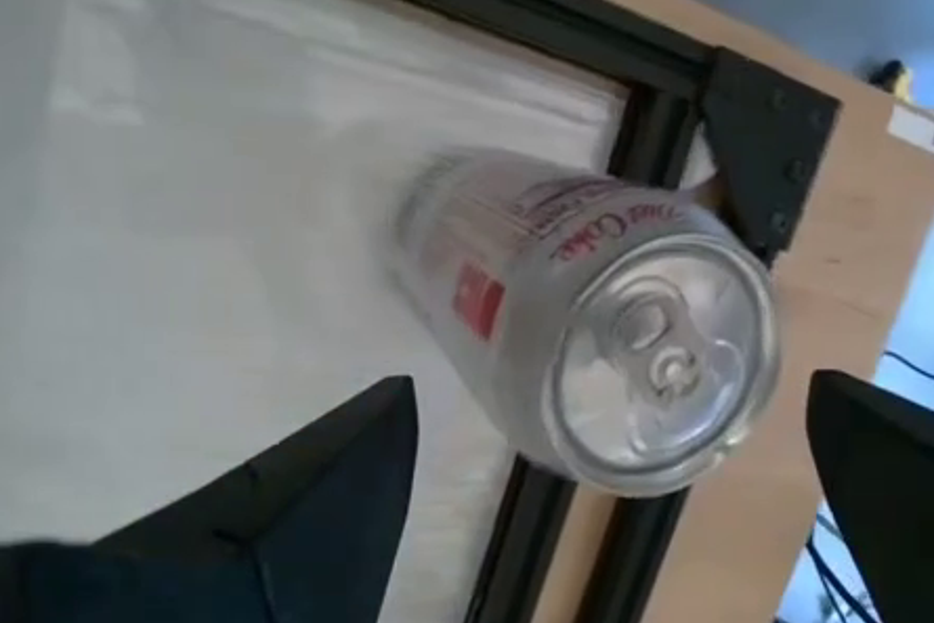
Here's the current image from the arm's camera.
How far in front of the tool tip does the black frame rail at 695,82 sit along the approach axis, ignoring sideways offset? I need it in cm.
15.1

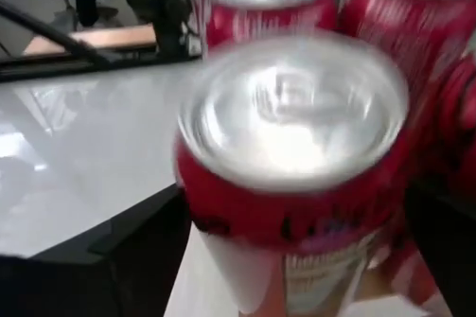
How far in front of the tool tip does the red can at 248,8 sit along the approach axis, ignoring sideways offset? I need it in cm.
4.1

